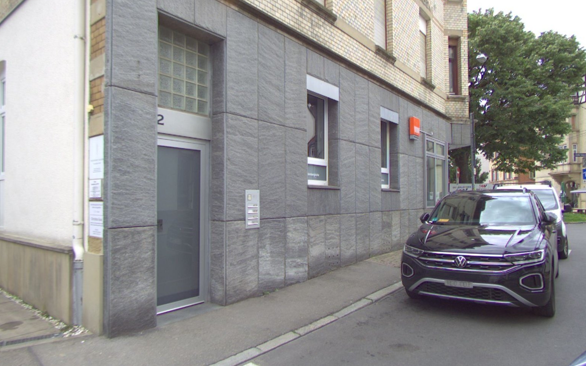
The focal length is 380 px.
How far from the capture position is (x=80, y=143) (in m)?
4.13

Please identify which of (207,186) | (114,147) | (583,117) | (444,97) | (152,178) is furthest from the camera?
(583,117)

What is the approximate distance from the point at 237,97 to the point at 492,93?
72.4 ft

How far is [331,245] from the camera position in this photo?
714 cm

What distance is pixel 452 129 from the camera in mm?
13641

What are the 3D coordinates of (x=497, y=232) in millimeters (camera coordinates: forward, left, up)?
(4931, -2578, -603)

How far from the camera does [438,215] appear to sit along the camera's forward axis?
245 inches

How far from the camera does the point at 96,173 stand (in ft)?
13.5

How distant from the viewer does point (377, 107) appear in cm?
888

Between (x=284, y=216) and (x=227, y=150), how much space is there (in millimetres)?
1513

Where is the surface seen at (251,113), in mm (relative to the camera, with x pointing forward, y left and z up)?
(5468, 613, 967)

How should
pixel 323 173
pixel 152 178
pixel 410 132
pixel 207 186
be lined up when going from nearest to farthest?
pixel 152 178 < pixel 207 186 < pixel 323 173 < pixel 410 132

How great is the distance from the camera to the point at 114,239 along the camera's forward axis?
3.81 meters

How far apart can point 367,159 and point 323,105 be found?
1.58 meters

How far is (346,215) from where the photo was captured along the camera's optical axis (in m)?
7.60

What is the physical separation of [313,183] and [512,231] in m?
3.05

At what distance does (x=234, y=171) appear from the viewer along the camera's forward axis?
5172 millimetres

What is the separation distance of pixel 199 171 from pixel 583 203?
47863 millimetres

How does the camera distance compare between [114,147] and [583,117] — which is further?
[583,117]

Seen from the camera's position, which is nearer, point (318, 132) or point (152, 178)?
point (152, 178)

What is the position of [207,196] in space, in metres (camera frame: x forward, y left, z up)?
(5.23, 1.20, -0.19)

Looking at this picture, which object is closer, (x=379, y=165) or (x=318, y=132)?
(x=318, y=132)

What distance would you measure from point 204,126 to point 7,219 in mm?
3717
